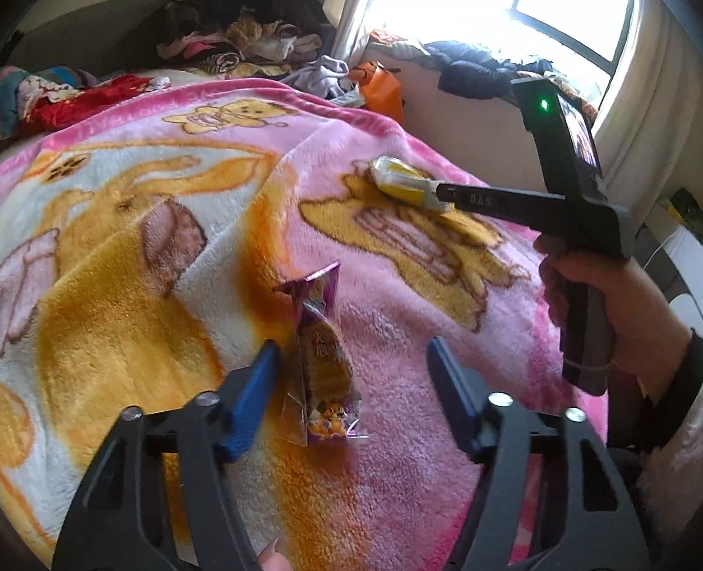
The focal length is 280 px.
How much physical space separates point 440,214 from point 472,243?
4.7cm

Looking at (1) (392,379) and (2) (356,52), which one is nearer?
(1) (392,379)

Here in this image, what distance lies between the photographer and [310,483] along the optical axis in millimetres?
91

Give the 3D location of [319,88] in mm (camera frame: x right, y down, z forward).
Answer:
(-155, -948, 1091)

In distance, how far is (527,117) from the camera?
126mm

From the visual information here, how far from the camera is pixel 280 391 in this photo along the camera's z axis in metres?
0.11

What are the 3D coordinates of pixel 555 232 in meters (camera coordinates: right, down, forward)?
(0.118, -0.030, 0.127)

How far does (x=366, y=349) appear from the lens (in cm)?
14.1

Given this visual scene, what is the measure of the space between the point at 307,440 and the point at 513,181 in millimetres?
1598

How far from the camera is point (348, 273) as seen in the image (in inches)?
6.70

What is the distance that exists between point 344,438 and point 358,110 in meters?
0.50

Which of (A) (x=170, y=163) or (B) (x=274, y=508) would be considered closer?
(B) (x=274, y=508)

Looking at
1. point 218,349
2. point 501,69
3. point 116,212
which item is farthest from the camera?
point 501,69

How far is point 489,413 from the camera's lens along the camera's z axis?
0.226 feet

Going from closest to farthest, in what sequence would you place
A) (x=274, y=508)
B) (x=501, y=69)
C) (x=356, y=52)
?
(x=274, y=508)
(x=501, y=69)
(x=356, y=52)

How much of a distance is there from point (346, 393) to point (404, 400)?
0.04 metres

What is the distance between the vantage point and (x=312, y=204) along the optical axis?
8.63 inches

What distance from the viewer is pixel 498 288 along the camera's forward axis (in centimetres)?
21.7

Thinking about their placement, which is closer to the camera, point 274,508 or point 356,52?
point 274,508

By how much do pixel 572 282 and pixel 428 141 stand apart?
159.2 cm

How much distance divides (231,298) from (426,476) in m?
0.13

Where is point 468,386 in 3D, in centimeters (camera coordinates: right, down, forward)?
(3.9, 3.4, 8.2)

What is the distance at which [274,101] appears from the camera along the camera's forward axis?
1.443 ft
